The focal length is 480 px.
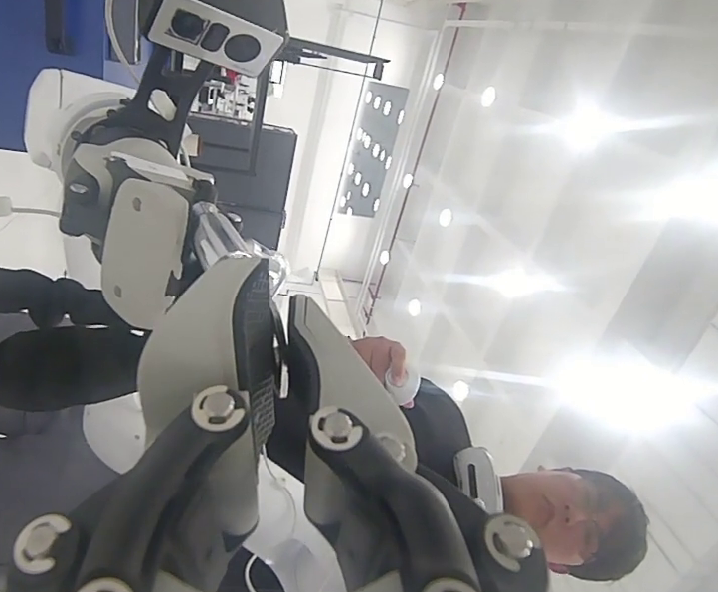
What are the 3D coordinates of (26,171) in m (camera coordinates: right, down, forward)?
(-1.661, -0.632, 2.157)

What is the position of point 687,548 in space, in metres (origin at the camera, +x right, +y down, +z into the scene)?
(2.837, 2.180, 4.325)

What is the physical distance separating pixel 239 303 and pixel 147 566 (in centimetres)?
6.0

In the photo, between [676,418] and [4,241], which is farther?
[676,418]

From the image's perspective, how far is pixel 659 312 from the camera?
5043 mm

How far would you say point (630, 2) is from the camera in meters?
5.678

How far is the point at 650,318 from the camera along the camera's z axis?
5.094 meters

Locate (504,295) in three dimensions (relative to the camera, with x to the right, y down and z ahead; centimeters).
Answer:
(176.1, -1.0, 612.8)

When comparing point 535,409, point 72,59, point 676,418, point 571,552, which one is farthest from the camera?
point 535,409

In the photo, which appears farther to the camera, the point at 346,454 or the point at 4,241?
the point at 4,241

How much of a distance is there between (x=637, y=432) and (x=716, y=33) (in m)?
4.026

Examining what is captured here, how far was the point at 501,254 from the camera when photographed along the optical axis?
6245 mm

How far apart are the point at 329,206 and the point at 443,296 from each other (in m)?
2.115

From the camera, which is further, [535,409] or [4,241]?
[535,409]

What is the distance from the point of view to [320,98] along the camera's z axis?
6.494 m

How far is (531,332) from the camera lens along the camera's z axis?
5792mm

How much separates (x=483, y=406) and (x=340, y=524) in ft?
20.713

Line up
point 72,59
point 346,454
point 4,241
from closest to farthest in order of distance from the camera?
point 346,454, point 72,59, point 4,241

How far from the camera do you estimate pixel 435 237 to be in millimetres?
7038

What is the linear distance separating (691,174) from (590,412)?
2.538 meters

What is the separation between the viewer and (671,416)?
476.9cm

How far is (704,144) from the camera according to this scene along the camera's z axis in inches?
194.36

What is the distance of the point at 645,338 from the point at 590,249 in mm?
1073
